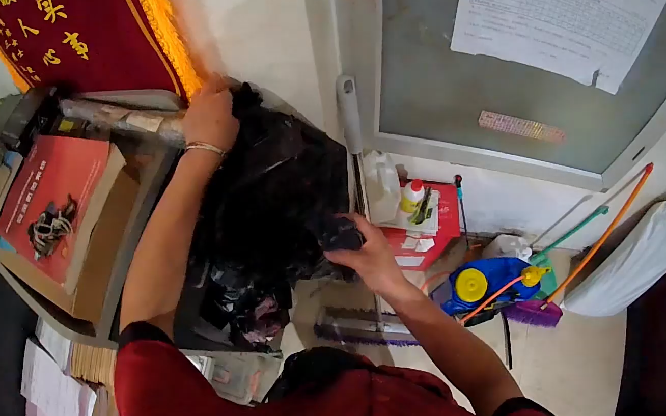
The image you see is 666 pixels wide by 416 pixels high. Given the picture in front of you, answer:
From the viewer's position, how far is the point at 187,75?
1.175 ft

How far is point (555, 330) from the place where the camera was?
1178 millimetres

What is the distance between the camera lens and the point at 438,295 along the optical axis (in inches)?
54.28

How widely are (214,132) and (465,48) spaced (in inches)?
13.82

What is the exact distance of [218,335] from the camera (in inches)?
33.02

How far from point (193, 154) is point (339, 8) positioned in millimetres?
267

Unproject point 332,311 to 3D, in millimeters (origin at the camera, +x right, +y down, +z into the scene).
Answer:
(-5, 444, 1288)

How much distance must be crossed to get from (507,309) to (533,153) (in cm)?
106.0

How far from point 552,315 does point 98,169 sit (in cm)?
170.4

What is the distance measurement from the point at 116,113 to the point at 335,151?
379mm

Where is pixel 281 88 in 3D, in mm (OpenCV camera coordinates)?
(-69, -160, 396)

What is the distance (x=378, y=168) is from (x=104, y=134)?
0.664 meters

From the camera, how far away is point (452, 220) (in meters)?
0.965

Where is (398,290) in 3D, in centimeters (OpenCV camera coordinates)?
(8.1, 10.4, 37.8)

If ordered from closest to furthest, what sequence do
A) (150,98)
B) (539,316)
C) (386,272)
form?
(386,272) < (150,98) < (539,316)

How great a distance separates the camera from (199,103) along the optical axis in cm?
35.8

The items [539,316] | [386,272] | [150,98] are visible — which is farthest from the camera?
[539,316]

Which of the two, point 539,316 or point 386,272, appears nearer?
point 386,272

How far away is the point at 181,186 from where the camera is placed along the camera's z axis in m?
0.320

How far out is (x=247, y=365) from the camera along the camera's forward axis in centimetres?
107.5

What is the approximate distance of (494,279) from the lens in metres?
1.032
